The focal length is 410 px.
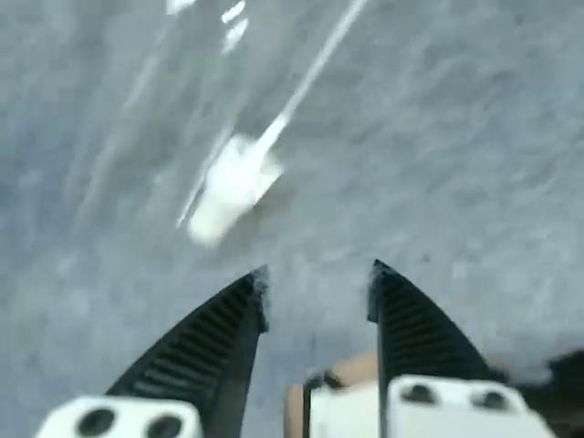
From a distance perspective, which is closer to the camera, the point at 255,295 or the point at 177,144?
the point at 255,295

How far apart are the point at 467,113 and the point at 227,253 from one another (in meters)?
0.115

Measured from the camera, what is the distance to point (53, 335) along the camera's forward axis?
0.699 ft

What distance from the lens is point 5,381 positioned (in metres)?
0.230

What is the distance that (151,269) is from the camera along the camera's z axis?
0.635 feet

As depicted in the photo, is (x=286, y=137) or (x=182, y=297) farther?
(x=182, y=297)

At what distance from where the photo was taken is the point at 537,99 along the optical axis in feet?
0.505

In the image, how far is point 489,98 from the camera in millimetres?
155

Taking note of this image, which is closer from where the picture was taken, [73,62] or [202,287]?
[73,62]

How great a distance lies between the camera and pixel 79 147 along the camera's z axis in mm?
169

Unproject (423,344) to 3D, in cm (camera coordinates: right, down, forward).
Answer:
(3.0, 2.9, 9.5)

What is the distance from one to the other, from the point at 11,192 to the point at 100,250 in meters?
0.044

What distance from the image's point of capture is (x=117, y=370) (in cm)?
22.2

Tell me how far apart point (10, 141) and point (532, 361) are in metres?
0.261

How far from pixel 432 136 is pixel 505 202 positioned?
43 millimetres

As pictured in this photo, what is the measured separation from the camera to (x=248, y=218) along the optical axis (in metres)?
0.180

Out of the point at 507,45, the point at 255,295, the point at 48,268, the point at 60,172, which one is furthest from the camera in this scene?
the point at 48,268

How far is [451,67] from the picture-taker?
0.494 ft

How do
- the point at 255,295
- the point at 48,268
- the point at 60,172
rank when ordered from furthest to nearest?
1. the point at 48,268
2. the point at 60,172
3. the point at 255,295

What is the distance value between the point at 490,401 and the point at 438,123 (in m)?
0.111

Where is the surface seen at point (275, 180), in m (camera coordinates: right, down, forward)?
(-0.007, -0.016, 0.172)

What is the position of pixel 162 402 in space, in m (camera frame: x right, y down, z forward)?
(-0.024, 0.035, 0.078)

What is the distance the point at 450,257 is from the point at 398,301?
0.081 m
